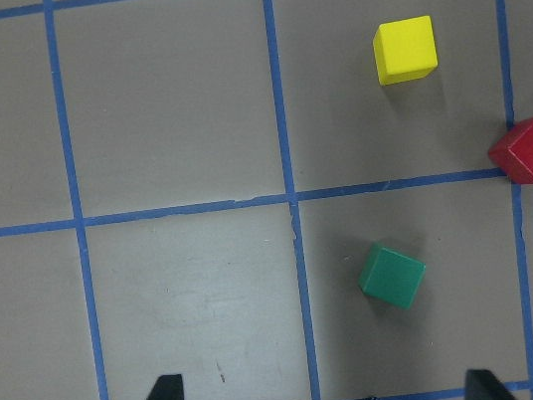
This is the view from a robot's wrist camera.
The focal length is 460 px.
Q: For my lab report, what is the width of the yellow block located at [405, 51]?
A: 0.058 meters
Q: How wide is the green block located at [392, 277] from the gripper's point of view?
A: 0.055 meters
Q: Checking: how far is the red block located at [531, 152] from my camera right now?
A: 0.446 meters
